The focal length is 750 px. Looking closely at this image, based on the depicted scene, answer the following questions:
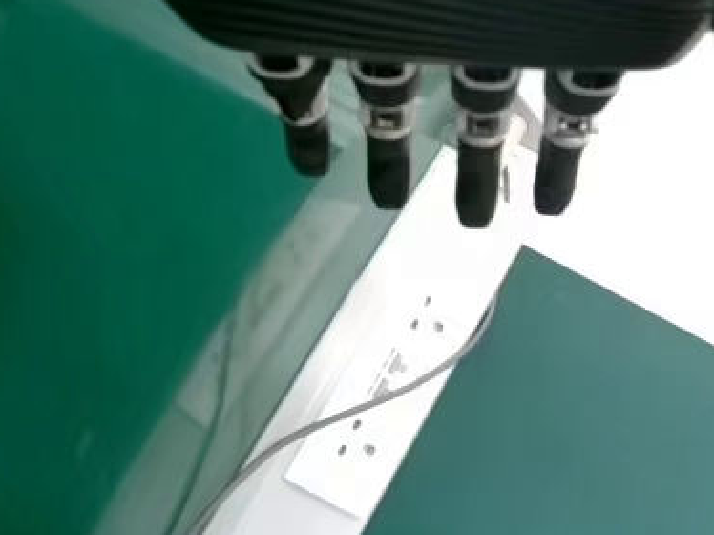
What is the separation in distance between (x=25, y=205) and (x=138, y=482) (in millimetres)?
171

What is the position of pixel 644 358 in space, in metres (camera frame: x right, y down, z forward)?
(0.194, 0.063, 0.481)

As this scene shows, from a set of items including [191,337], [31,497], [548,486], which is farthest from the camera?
[548,486]

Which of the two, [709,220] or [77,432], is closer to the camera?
[77,432]

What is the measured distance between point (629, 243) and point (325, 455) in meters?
0.255

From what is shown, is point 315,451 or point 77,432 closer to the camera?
point 77,432

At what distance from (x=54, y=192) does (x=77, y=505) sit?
0.142m

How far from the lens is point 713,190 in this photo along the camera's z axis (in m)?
0.519

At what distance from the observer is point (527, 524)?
45.2 cm

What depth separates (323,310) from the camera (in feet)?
1.506

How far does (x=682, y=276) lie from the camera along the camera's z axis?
49.9 cm

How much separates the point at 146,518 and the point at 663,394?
1.099 ft

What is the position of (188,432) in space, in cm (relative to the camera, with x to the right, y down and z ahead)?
(-8.2, 8.0, 35.5)

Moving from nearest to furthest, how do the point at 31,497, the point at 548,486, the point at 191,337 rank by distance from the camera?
the point at 31,497, the point at 191,337, the point at 548,486

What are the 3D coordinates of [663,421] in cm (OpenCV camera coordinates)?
(20.3, 10.6, 46.8)

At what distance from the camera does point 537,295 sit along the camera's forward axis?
0.497m

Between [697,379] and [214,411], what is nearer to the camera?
[214,411]

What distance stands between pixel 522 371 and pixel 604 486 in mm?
94

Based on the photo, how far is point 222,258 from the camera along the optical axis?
32.1 centimetres

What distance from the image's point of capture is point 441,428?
0.471 meters

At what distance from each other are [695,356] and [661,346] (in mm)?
26

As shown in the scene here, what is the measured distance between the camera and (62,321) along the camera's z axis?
0.239 m

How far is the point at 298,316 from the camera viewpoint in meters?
0.424
